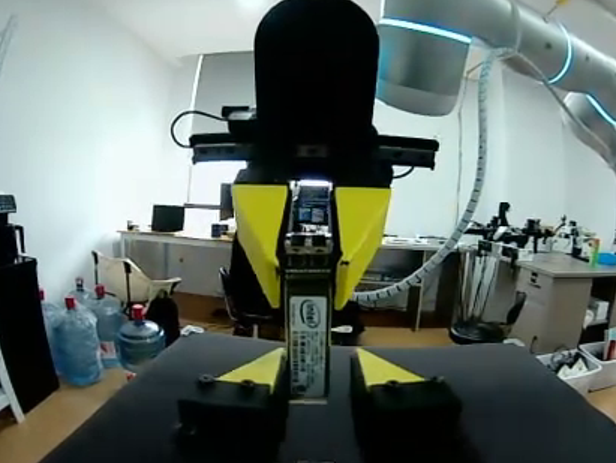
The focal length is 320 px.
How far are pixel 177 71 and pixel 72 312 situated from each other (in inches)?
106.63

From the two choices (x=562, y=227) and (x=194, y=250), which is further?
(x=194, y=250)

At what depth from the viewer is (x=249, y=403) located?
0.07 metres

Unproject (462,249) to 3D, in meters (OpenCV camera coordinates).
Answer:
(1.239, 0.144, 2.319)

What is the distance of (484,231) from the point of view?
202.8 cm

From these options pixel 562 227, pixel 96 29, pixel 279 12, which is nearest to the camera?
pixel 279 12

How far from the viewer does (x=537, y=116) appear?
2482 millimetres

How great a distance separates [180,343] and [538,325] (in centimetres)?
186.1

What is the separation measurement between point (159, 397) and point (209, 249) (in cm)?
277.6

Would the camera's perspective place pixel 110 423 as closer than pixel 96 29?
Yes

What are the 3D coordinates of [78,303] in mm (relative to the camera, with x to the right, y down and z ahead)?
(-1302, 402, 1406)

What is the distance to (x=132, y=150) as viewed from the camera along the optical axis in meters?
2.45

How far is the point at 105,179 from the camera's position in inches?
84.06

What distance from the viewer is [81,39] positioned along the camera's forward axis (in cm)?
150.1

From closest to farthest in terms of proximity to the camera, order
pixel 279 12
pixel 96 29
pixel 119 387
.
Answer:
pixel 279 12 → pixel 119 387 → pixel 96 29

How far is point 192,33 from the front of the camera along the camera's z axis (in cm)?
236.2

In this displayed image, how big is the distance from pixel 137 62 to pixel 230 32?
2.934 ft

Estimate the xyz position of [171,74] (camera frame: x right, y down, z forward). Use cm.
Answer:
(-147.9, -168.8, 286.4)

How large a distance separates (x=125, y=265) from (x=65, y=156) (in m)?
0.91

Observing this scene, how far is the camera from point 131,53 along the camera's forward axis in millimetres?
2126

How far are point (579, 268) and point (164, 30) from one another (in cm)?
375.9

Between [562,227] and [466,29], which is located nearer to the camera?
[466,29]

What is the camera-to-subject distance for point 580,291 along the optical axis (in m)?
1.36
